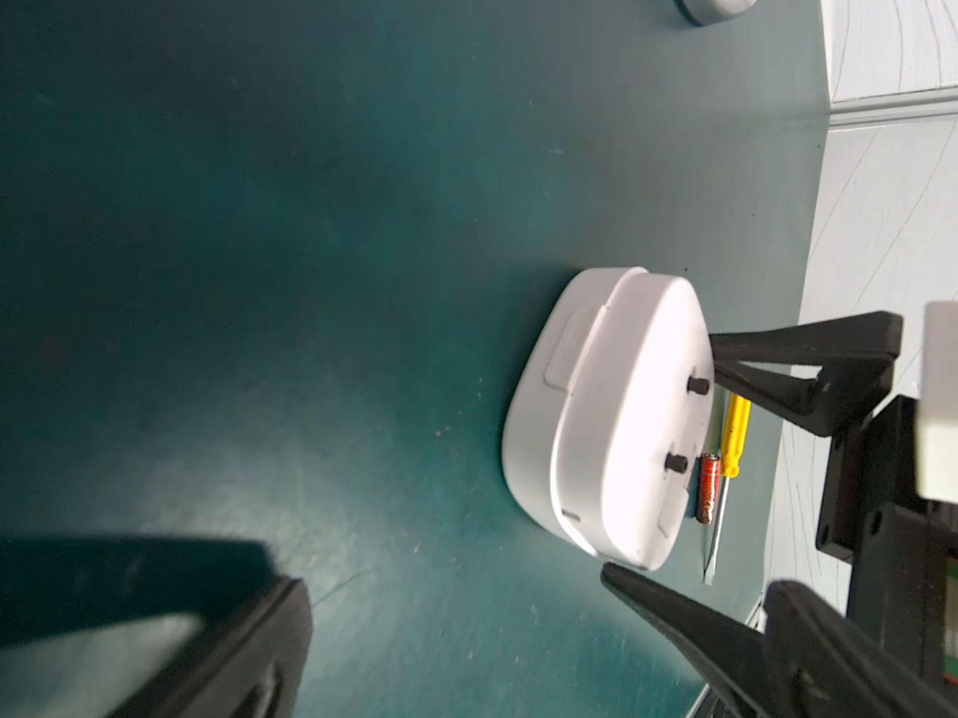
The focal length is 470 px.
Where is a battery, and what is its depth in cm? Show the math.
Position in the image: (709, 474)
Opposite edges: (705, 524), (712, 454)
Apparent size = sqrt((712 - 705)^2 + (524 - 454)^2) = 70 px
Actual size: about 4.9 cm
Depth = focal length * actual size / apparent size = 470 * 4.9 / 70 = 32.9 cm
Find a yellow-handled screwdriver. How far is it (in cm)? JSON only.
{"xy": [733, 438], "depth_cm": 38.2}
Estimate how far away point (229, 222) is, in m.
0.079
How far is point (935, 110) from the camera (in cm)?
66.0
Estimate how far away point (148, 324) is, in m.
0.072
